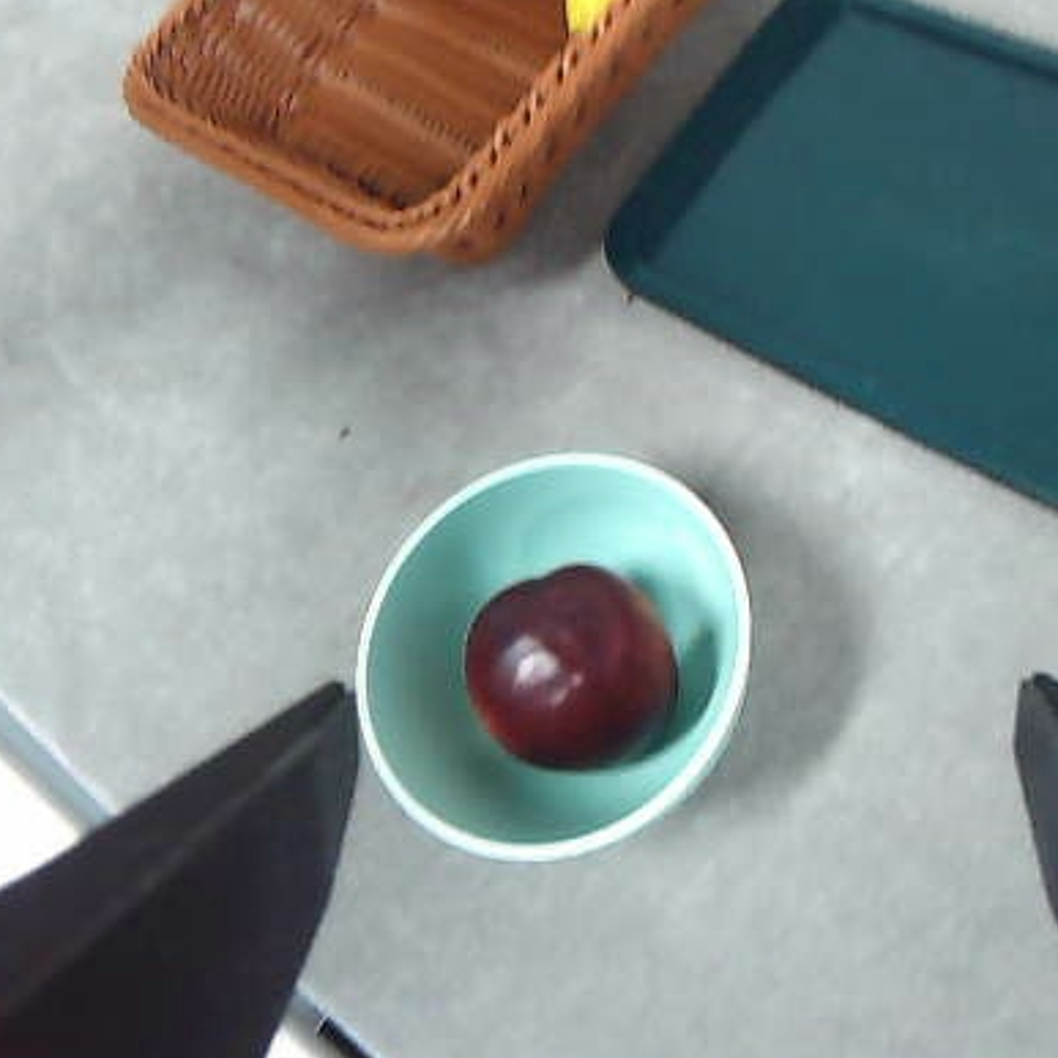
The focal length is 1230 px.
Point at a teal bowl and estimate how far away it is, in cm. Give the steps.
Pixel: (550, 509)
Edge pixels: (553, 455), (553, 859)
Apparent size = 859 - 455 = 404 px
Actual size ≈ 12.1 cm
Depth = focal length × actual size / apparent size = 1230 × 12.1 / 404 = 36.8 cm
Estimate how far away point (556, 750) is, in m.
0.36
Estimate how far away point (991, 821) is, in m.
0.36
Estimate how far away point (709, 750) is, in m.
0.34
